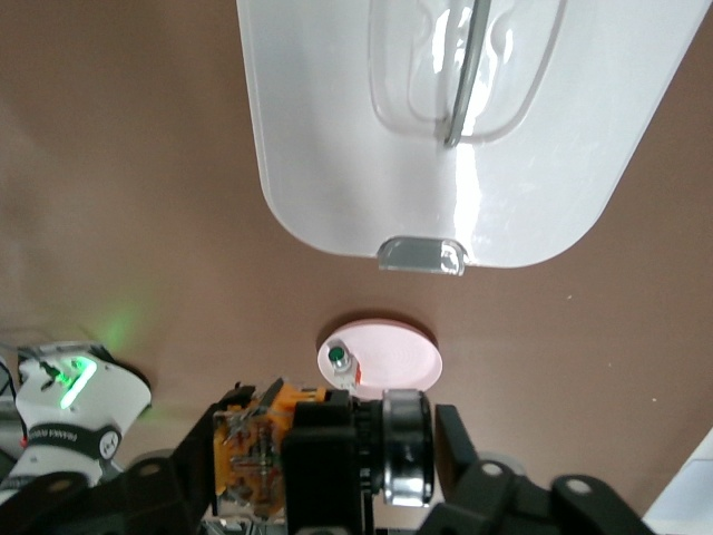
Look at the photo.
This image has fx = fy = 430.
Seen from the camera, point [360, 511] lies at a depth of 12.1 centimeters.
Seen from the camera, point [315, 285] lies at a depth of 56.6 centimeters.
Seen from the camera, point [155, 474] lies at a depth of 10.8 centimeters.
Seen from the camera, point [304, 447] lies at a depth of 12.1 centimeters.
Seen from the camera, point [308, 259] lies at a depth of 53.6 centimeters.
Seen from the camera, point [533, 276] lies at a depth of 52.9 centimeters.
